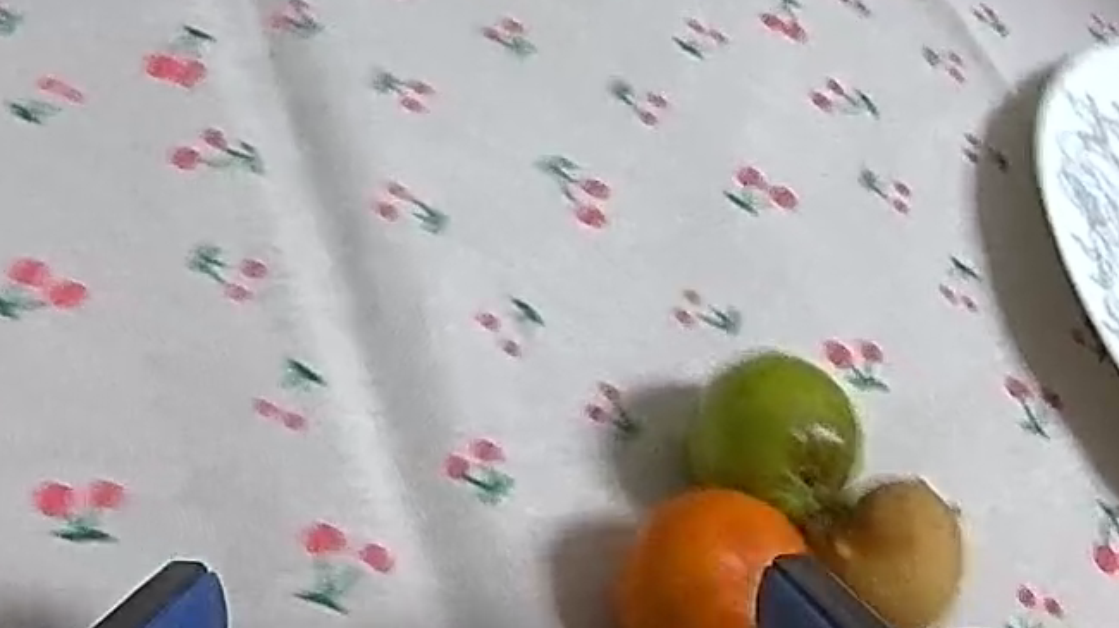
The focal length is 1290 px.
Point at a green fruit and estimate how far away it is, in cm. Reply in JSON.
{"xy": [772, 434], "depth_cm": 21.0}
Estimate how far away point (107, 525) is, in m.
0.198
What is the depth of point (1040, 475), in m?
0.248
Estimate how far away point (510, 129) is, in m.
0.275
